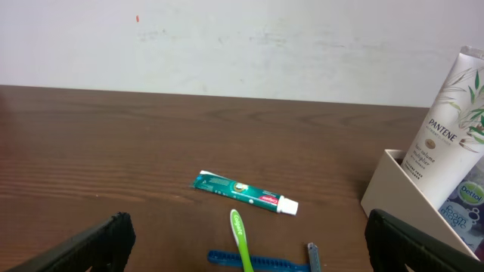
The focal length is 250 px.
- Taking image rows numbered from the bottom, is the row of the white tube seen at x=446, y=151 minus the row of the blue comb seen at x=222, y=258 negative or positive?
- positive
- Suppose a radar at the camera lens pinged once. Would the echo off the white tube seen at x=446, y=151 arrive after the echo off the small toothpaste seen at x=210, y=182?
- no
- Along the image's horizontal, which way should someone push the blue comb seen at x=222, y=258 to move it toward the white tube seen at x=446, y=151, right or left?
- right
- Relative to the small toothpaste seen at x=210, y=182, does the white tube seen at x=446, y=151 belong to the foreground or the background of the shot?
- the foreground
- Scanning the image column by column from left to right, which do you reach first, the white tube seen at x=446, y=151 or the blue comb seen at x=222, y=258?
- the blue comb
- If you crop this photo from the bottom edge upward, is the white tube seen at x=446, y=151 the last of the two to be cut away, compared with the blue comb seen at x=222, y=258?
- yes
